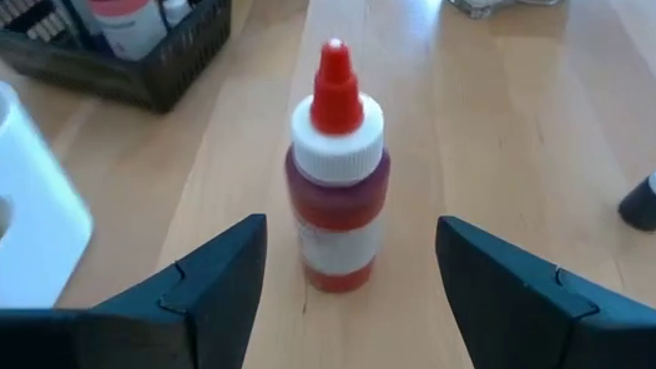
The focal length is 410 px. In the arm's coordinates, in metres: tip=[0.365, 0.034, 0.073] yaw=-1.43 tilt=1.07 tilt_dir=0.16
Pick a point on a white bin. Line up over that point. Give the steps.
White bin: at (25, 181)
Spot straight below the gripper: (344, 334)
Offset right in the picture ≈ -0.124 m
Offset up in the picture ≈ 0.039 m
Picture right, in the arm's axes = (cos(yaw), sin(yaw)) = (cos(-1.43), sin(-1.43)) = (0.140, -0.990)
Picture up, in the arm's axes = (-sin(yaw), cos(yaw)) = (0.990, 0.140)
Move = offset right × picture right + offset up × picture up = -0.124 × (0.140, -0.990) + 0.039 × (0.990, 0.140) = (0.021, 0.128) m
Goal = tip + move = (0.365, 0.034) + (0.021, 0.128) = (0.386, 0.162) m
Length of the move = √(0.021² + 0.128²) = 0.130 m
Lined up before moving (within 0.02 m)? 0.130 ≥ 0.02, so no
